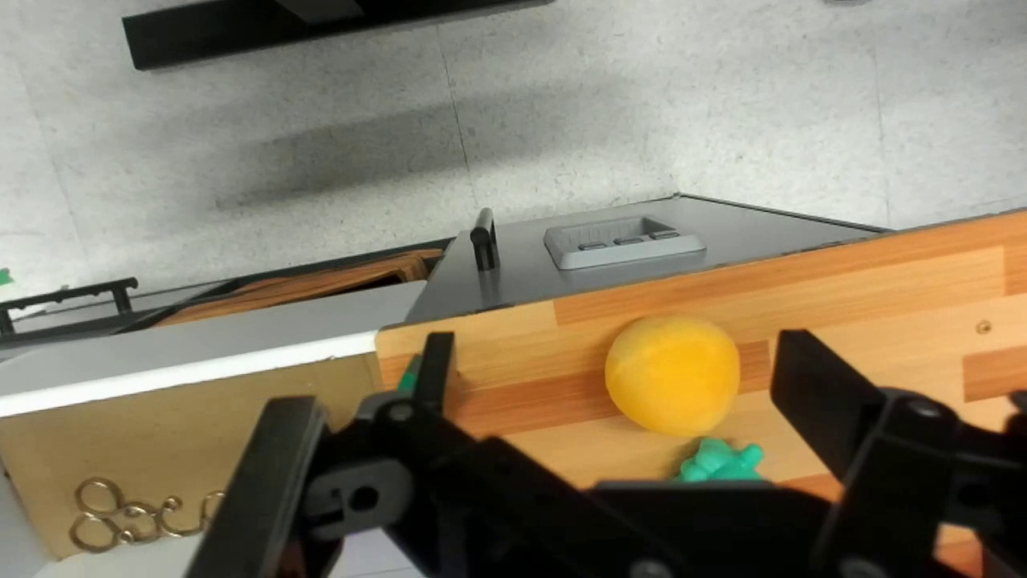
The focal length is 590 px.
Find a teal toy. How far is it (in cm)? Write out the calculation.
Position in the image: (719, 459)
Endpoints: (684, 460), (762, 457)
Size in the image = sqrt((762 - 684)^2 + (460 - 457)^2) = 78 px
Actual size: about 4.3 cm
Depth = focal length * actual size / size in the image = 590 * 4.3 / 78 = 32.5 cm
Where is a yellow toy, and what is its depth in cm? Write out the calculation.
Position in the image: (673, 374)
Endpoints: (604, 375), (740, 375)
Size in the image = 740 - 604 = 136 px
Actual size: about 7.3 cm
Depth = focal length * actual size / size in the image = 590 * 7.3 / 136 = 31.7 cm
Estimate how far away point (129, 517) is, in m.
0.464
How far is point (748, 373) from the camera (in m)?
0.345
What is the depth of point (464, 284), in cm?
44.6
